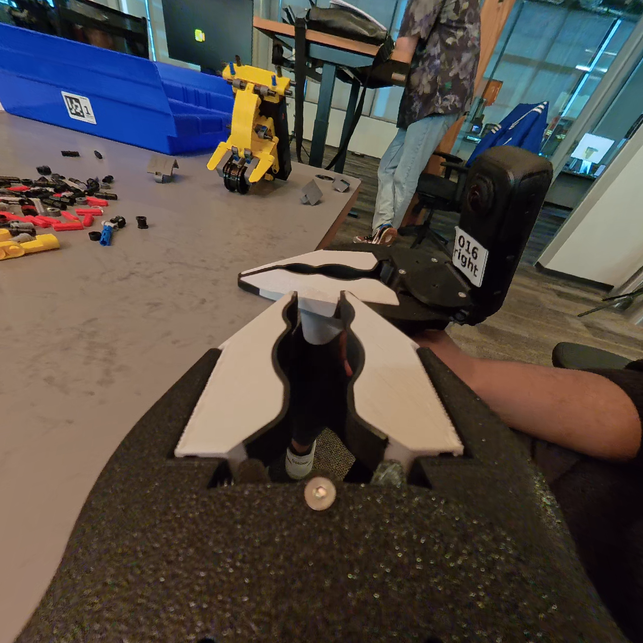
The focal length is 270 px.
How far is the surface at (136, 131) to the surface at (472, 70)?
177.8 centimeters
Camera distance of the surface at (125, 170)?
31.5 centimeters
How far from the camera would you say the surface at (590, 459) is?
21.4 centimeters
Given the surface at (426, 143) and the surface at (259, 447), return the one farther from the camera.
the surface at (426, 143)
